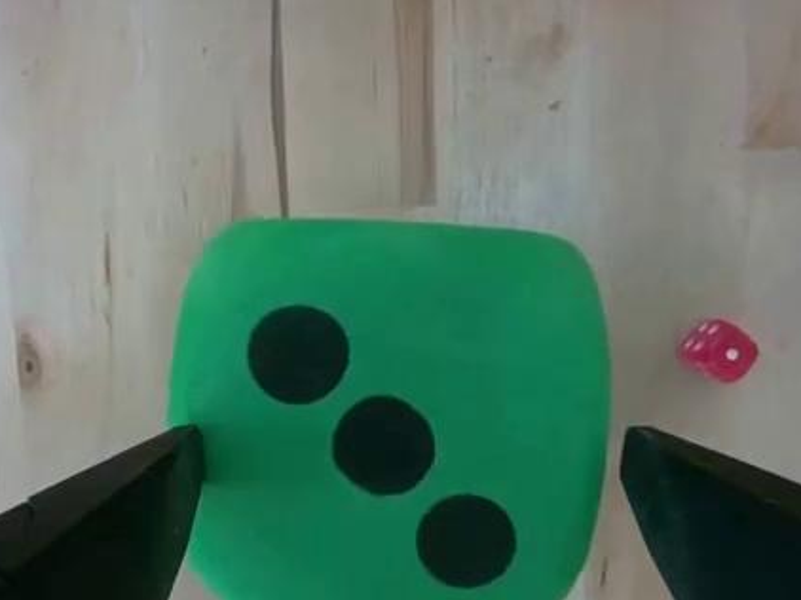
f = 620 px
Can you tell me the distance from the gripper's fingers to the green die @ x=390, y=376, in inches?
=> 0.5
